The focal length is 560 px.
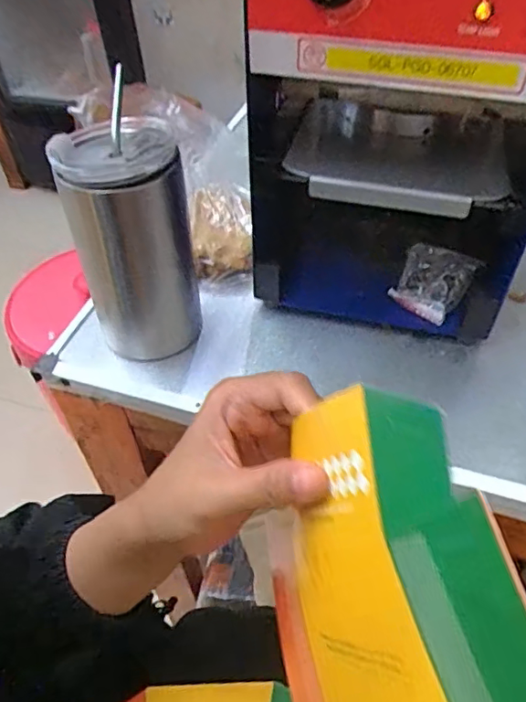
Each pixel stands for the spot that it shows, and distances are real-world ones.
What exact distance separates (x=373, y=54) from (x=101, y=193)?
0.185m

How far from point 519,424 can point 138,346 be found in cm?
30.6

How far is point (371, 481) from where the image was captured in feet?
0.601

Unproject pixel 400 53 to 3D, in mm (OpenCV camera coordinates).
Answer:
(79, -172, 326)

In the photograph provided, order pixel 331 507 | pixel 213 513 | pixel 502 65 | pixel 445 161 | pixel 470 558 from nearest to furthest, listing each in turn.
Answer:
pixel 470 558
pixel 331 507
pixel 213 513
pixel 502 65
pixel 445 161

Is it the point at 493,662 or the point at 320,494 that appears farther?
the point at 320,494

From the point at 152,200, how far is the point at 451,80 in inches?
7.79

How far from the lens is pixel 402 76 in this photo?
1.096ft

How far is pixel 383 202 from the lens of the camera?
15.96 inches

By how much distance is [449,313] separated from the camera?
1.549ft

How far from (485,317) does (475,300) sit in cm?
1.6

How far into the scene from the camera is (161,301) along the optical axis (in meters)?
0.454

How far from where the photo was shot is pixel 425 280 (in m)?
0.477

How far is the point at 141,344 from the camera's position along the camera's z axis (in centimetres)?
47.2

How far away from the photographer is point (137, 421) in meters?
0.491

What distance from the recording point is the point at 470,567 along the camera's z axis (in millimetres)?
151

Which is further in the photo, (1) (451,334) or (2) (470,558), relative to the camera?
(1) (451,334)

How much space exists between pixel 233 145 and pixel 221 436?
14.95 inches

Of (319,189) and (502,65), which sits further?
(319,189)

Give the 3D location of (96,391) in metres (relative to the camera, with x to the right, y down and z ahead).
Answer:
(-0.138, 0.034, 0.468)

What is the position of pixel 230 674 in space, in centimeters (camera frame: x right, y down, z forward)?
(-2.2, 22.1, 38.6)

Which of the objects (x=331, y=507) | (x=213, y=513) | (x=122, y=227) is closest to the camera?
(x=331, y=507)

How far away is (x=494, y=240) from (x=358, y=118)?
150 mm
